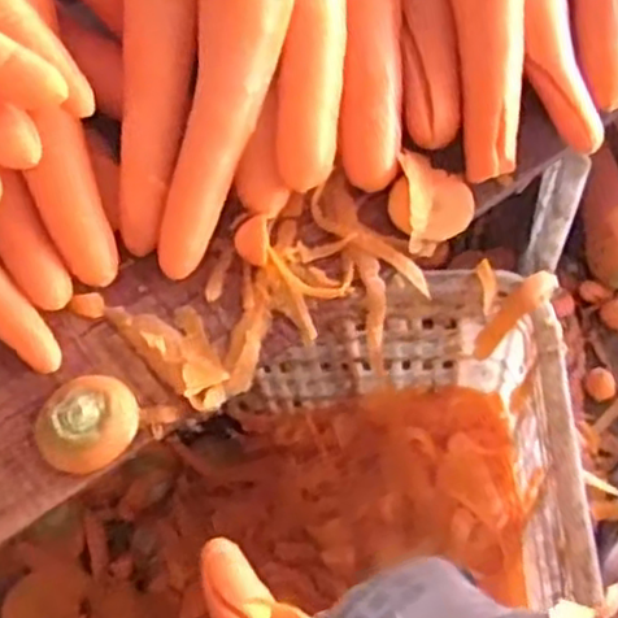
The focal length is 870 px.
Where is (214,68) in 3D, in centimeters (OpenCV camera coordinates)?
(-5.5, -14.2, 51.2)

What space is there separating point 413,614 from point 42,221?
12.08 inches

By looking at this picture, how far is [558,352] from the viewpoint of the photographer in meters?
0.54

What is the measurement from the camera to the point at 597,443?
2.648 ft

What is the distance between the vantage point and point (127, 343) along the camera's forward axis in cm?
51.6

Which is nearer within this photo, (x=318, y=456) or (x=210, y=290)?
(x=210, y=290)

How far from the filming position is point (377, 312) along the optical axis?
0.55m

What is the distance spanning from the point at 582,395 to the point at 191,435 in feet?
1.24

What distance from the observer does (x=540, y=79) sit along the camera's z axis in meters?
0.56

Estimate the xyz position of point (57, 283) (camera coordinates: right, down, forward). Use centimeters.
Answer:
(-14.7, -1.5, 52.0)

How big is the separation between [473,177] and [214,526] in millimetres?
390

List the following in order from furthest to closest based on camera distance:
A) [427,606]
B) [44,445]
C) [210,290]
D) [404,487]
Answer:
[404,487], [210,290], [44,445], [427,606]

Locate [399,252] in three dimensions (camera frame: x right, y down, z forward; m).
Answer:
(0.055, -0.035, 0.532)

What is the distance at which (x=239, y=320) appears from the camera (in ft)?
1.71

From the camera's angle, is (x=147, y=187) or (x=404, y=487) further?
(x=404, y=487)

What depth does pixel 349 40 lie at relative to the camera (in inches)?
21.69

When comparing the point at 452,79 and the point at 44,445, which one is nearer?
the point at 44,445

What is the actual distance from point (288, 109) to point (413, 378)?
27.1 centimetres

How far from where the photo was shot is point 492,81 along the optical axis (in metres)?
0.54

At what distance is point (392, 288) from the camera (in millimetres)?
579

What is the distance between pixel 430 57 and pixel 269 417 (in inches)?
14.11

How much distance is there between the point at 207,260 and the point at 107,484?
13.53 inches

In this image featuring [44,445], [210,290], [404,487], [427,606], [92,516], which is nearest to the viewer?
[427,606]
